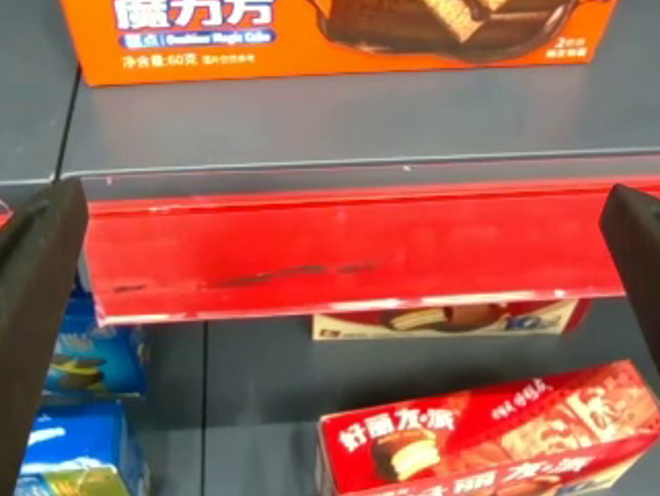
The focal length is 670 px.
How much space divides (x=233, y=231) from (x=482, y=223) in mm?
76

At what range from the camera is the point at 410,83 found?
0.226m

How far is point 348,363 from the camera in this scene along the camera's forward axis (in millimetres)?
586

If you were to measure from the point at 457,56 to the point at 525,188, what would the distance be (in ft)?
0.174

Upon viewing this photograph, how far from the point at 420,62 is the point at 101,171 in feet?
0.361

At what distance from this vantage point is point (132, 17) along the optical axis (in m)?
0.200

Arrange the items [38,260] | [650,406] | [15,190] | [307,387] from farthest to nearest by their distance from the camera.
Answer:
1. [307,387]
2. [650,406]
3. [15,190]
4. [38,260]

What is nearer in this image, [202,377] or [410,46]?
[410,46]

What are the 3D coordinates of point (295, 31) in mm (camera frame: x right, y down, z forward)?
(-11, -69, 211)

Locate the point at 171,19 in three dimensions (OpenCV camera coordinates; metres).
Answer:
(-0.049, -0.070, 0.202)

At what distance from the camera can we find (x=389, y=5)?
0.680 ft

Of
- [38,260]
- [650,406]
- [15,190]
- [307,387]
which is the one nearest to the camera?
[38,260]

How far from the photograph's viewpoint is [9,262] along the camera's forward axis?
0.316 feet

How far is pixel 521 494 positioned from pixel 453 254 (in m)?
0.342

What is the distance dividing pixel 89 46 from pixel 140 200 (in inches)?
2.10

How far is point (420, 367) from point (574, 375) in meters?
0.142

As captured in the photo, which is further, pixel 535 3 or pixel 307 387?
pixel 307 387

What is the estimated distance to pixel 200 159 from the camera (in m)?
0.201

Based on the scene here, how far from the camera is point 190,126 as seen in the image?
0.210m

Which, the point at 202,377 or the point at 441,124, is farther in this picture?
the point at 202,377

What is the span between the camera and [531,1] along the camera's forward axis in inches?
8.35

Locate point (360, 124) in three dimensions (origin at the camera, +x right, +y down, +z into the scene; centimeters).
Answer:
(0.9, -3.9, 21.3)

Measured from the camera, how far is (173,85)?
0.221 m
